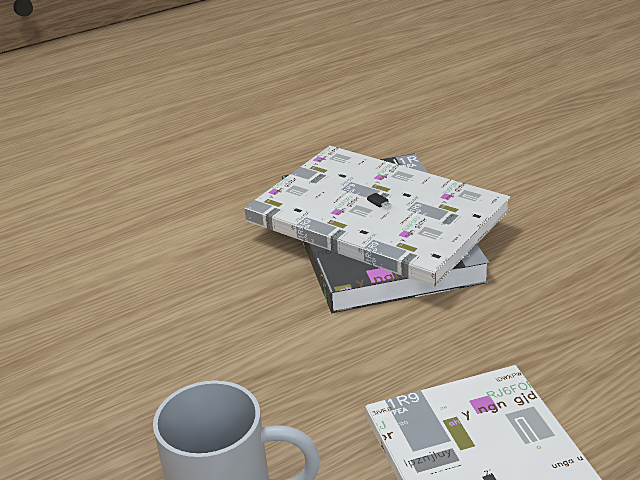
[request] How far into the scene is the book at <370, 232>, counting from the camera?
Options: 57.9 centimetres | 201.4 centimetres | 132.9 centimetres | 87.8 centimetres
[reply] 87.8 centimetres
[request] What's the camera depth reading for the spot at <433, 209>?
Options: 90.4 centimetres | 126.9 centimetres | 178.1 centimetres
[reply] 90.4 centimetres
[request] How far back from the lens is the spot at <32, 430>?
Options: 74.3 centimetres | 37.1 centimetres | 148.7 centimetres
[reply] 74.3 centimetres
